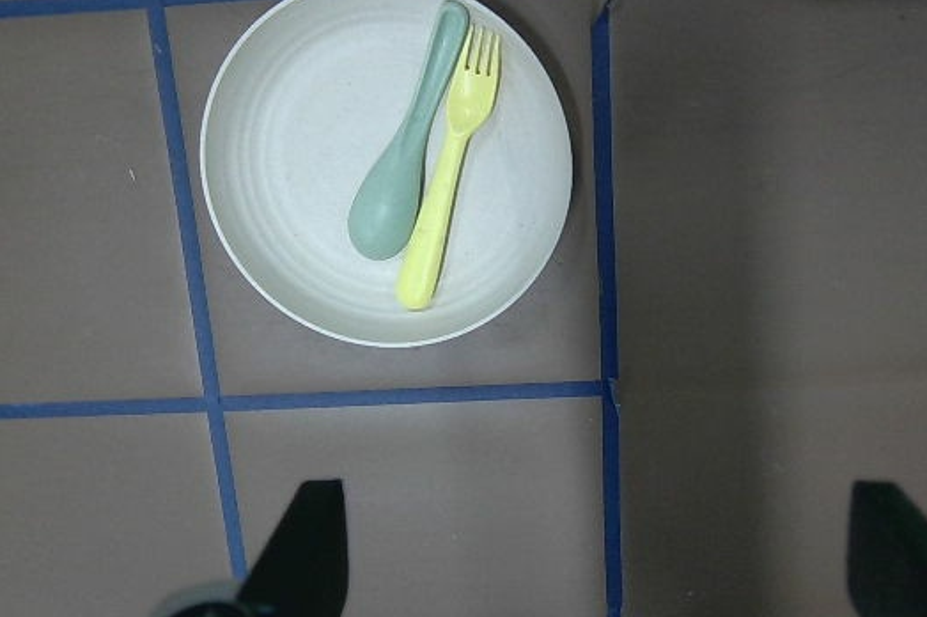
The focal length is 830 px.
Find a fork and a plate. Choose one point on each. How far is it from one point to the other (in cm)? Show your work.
Fork: at (444, 185), depth ≈ 45.4 cm
Plate: at (286, 192), depth ≈ 47.0 cm
Gap across the image ≈ 9.1 cm
Depth gap = 47.0 - 45.4 = 1.6 cm
Straight-line distance = √(gap across the image² + depth gap²) = √(9.1² + 1.6²) = 9.2 cm
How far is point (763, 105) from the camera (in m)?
0.451
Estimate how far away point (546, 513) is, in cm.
52.0
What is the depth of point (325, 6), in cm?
43.3
